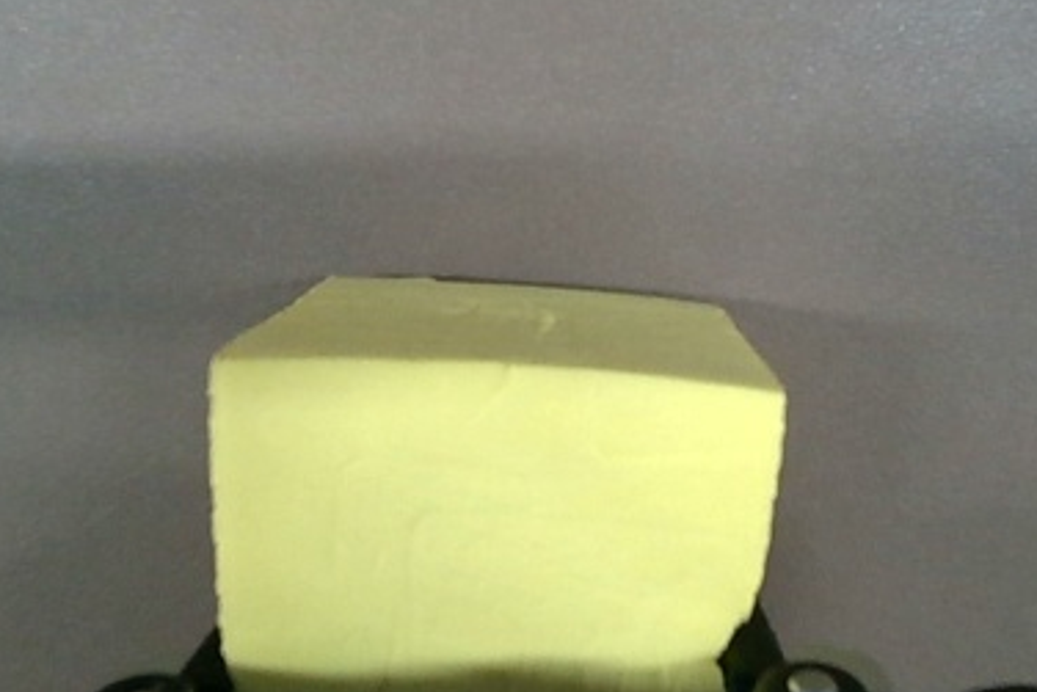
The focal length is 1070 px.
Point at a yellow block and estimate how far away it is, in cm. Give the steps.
Position in the image: (492, 492)
Opposite edges: (219, 563), (762, 563)
Size in the image = 762 − 219 = 543 px
Physical size ≈ 5.9 cm
Distance from the camera = focal length × physical size / size in the image = 1070 × 5.9 / 543 = 11.6 cm
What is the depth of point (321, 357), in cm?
11.4
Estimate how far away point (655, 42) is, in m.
0.173
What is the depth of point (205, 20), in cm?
17.6
